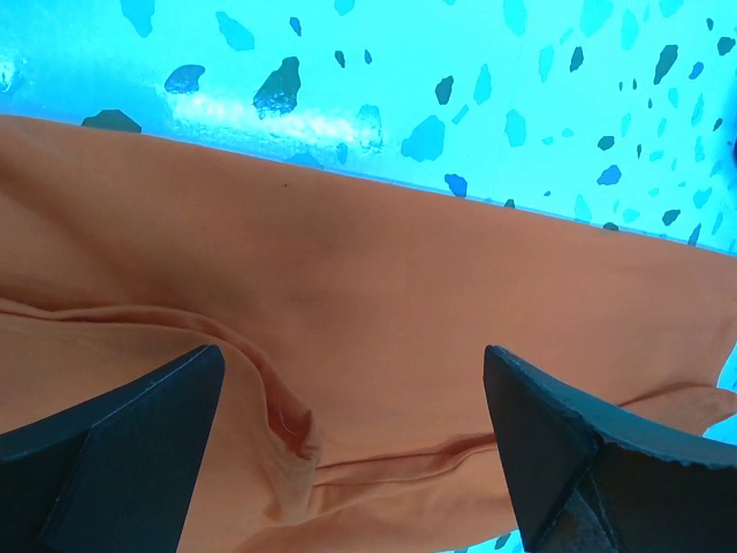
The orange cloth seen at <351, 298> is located 0.056 meters from the end effector's fingertips.
